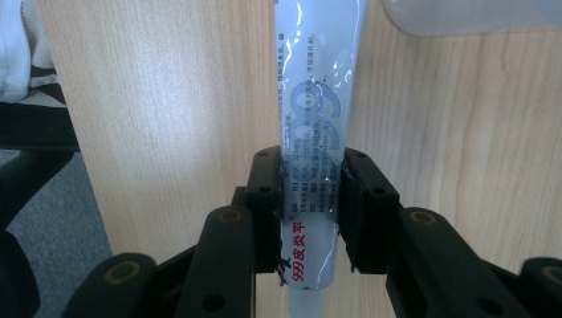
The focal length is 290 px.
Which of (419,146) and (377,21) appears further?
(419,146)

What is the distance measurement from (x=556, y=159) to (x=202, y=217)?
246 mm

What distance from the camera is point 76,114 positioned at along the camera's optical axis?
16.1 centimetres

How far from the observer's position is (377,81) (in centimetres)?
17.0

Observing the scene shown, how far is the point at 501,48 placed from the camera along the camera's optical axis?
0.17 metres

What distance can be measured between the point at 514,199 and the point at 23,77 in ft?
1.26

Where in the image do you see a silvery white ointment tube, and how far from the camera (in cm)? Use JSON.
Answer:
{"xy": [318, 113], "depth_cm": 8.3}

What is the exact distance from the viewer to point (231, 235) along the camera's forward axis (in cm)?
6.5

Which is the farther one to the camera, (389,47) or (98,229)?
(98,229)

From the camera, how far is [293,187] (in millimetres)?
91

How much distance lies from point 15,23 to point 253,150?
184mm

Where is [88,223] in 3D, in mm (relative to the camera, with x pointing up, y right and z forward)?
(-193, -573, 852)

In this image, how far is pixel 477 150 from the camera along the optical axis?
0.19 meters

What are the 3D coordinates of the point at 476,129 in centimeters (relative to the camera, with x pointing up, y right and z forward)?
(1.9, 12.7, 18.6)

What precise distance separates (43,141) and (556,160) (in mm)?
461

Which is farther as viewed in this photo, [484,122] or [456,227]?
[456,227]

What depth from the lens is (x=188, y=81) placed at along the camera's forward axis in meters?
0.16

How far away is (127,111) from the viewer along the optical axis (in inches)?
6.44
